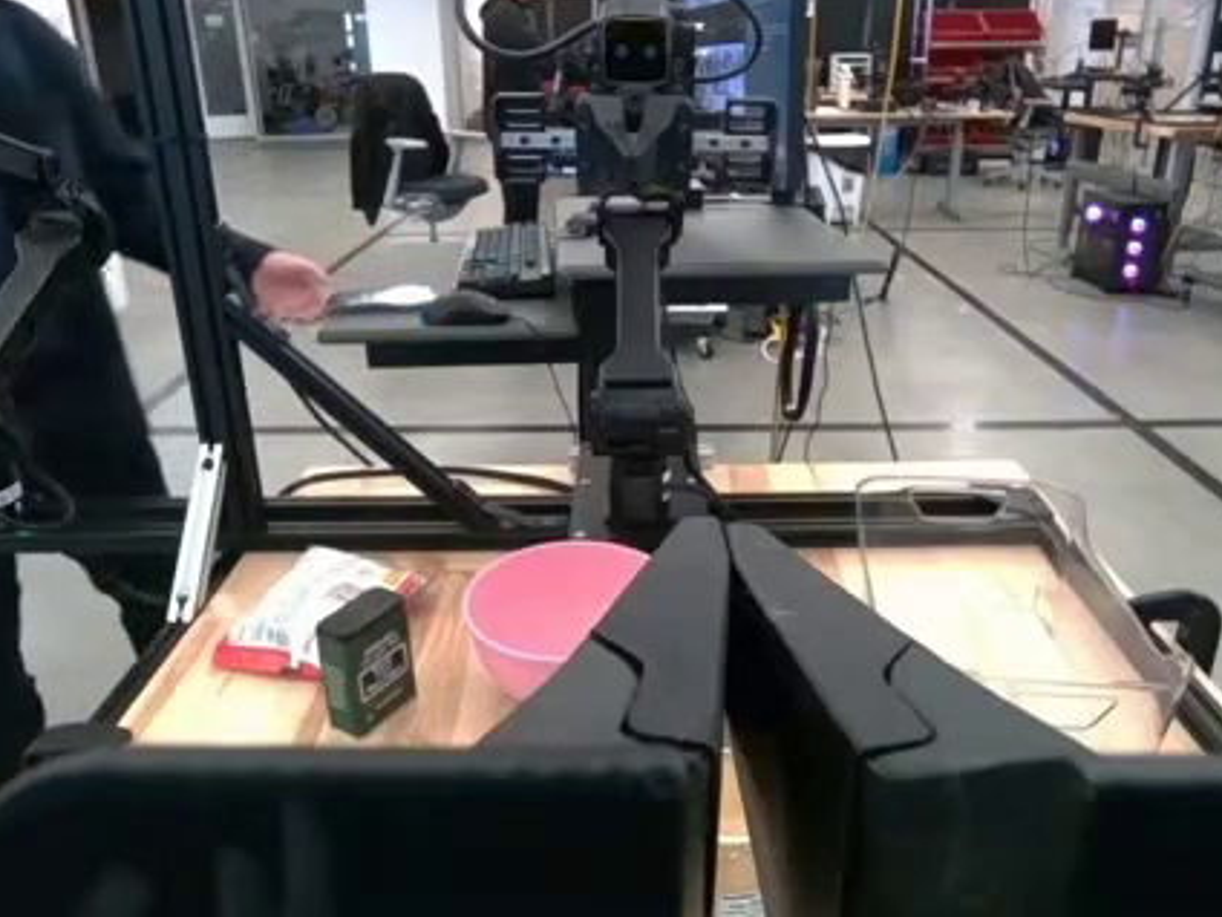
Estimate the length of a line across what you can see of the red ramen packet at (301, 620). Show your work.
Physical span ≈ 12.3 cm
Edges: (241, 671), (372, 563)
Span in the image = √((372 − 241)² + (671 − 563)²) = 170 px
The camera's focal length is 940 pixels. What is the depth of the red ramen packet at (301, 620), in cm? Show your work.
Depth = focal length × physical span ÷ span in the image = 940 × 12.3 ÷ 170 = 68.0 cm
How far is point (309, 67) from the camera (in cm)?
494.6
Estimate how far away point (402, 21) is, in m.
4.821
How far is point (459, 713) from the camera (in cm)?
64.0
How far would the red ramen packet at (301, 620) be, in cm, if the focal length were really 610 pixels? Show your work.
Depth = focal length × physical span ÷ span in the image = 610 × 12.3 ÷ 170 = 44.1 cm
